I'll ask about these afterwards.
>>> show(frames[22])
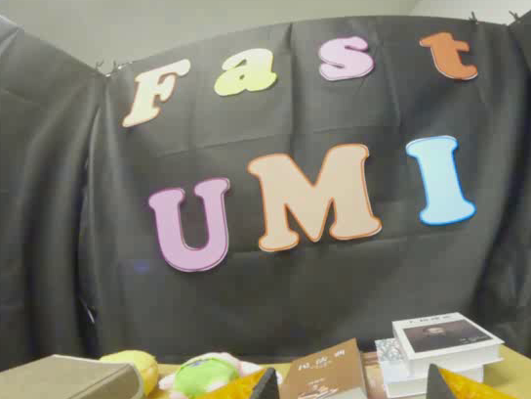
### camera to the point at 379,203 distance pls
93.2 cm.

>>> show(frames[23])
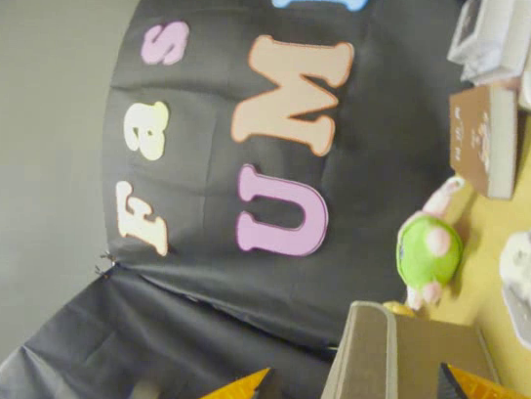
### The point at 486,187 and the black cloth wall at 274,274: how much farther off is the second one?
82.1 cm.

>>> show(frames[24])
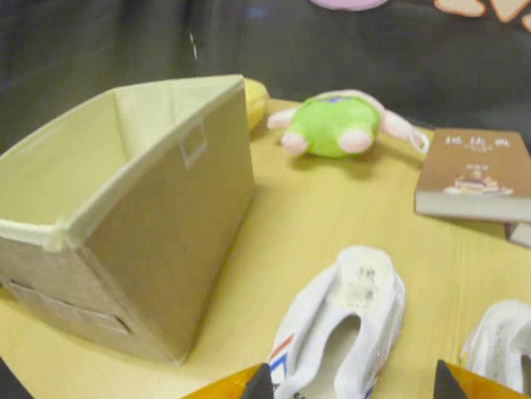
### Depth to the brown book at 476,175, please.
35.5 cm.

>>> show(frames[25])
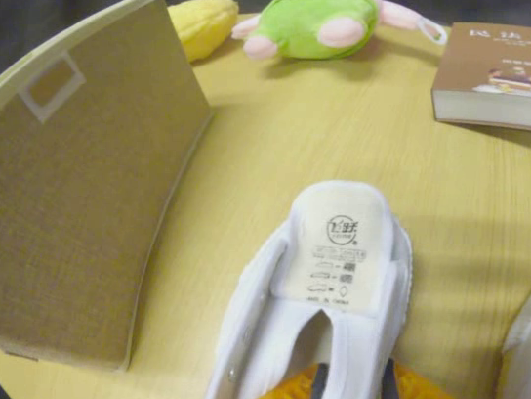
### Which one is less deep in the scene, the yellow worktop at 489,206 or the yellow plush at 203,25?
The yellow worktop.

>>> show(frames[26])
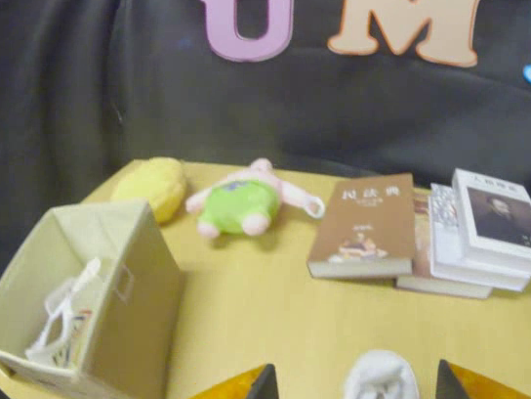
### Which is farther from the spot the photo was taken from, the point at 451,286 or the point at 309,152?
The point at 309,152.

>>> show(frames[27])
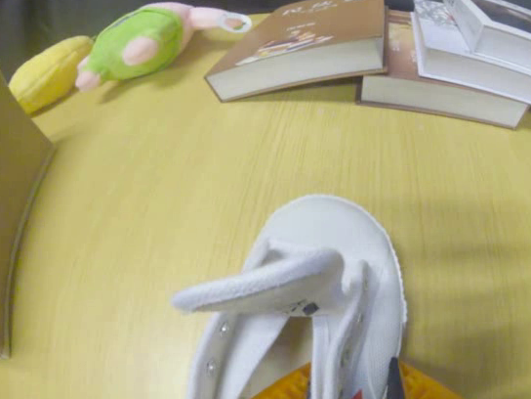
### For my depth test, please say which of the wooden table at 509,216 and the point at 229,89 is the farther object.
The point at 229,89.

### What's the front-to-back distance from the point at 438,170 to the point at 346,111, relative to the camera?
5.8 cm.

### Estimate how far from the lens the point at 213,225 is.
22.8 cm.

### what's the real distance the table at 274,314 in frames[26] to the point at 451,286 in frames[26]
27.6 cm.

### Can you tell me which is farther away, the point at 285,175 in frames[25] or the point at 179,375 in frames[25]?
The point at 285,175 in frames[25].

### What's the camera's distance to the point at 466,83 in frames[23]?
68.8 cm.

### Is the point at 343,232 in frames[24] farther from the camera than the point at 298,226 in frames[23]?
No.

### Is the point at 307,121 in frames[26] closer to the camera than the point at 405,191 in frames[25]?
No.

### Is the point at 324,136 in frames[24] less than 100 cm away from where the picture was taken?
Yes.

